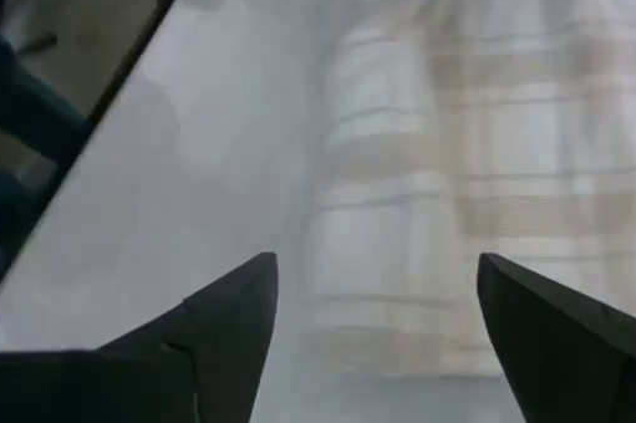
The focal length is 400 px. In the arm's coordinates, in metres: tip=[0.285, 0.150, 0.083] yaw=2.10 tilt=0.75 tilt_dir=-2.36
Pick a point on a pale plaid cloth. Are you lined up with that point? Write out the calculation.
Pale plaid cloth: at (539, 174)
Where the gripper would land if lowered straight down: (403, 305)
Offset right in the image: about 0.069 m
Offset up in the image: about 0.060 m
Image right, in the arm's axes = (cos(yaw), sin(yaw)) = (cos(2.10), sin(2.10)) = (-0.505, 0.863)
Image up, in the arm's axes = (-sin(yaw), cos(yaw)) = (-0.863, -0.505)
Move = offset right * image right + offset up * image up = 0.069 * (-0.505, 0.863) + 0.060 * (-0.863, -0.505) = (-0.087, 0.029) m
New position = tip + move = (0.285, 0.150) + (-0.087, 0.029) = (0.198, 0.179) m
Length of the move = sqrt((-0.087)^2 + 0.029^2) = 0.092 m
Lined up (within 0.02 m)? 0.092 >= 0.02, so no
